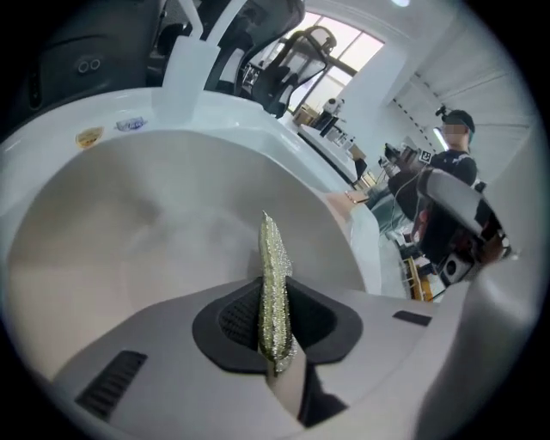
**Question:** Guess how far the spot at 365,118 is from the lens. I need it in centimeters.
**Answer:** ~269.7cm.

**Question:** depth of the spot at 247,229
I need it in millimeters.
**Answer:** ~195mm.

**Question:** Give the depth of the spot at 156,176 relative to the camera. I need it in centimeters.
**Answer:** ~12.5cm.

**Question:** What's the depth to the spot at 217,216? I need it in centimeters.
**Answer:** ~18.3cm.

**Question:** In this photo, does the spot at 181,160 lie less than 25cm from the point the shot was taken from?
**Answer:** Yes.

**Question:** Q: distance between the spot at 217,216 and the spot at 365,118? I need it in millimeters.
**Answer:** ~4667mm.

